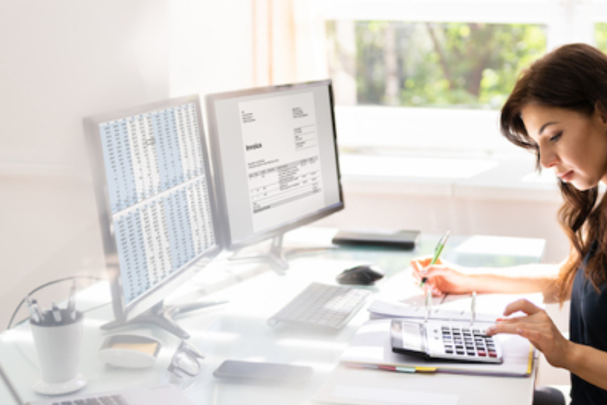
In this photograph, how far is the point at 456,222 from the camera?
2341 millimetres

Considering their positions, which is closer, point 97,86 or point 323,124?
point 97,86

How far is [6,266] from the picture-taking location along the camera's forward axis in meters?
0.35

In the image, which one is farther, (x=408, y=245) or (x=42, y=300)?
(x=408, y=245)

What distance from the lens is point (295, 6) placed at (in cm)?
247

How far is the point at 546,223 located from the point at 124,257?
1386 millimetres

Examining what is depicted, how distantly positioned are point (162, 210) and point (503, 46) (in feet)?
4.99

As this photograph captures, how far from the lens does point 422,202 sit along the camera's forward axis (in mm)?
2357

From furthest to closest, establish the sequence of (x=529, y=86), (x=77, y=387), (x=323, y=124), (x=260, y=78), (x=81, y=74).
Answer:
1. (x=260, y=78)
2. (x=323, y=124)
3. (x=529, y=86)
4. (x=77, y=387)
5. (x=81, y=74)

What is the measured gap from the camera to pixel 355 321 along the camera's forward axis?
154 cm

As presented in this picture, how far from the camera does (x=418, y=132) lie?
2.67m

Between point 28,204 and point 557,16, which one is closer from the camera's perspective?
point 28,204

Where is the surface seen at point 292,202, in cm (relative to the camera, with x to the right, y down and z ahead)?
(-2, 0, 189)

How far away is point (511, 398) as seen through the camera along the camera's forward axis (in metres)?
1.17

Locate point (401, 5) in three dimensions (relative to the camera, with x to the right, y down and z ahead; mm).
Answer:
(294, -592, 2617)

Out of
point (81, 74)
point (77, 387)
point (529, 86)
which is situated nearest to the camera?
point (81, 74)

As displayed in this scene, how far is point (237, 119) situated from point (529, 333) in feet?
2.40

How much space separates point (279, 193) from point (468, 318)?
0.52 m

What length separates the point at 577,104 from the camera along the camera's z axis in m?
1.30

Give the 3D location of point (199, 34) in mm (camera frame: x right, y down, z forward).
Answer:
(-262, -424, 2208)

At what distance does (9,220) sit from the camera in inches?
13.9

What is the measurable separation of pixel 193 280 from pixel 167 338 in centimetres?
39

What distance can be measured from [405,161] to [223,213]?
3.55ft
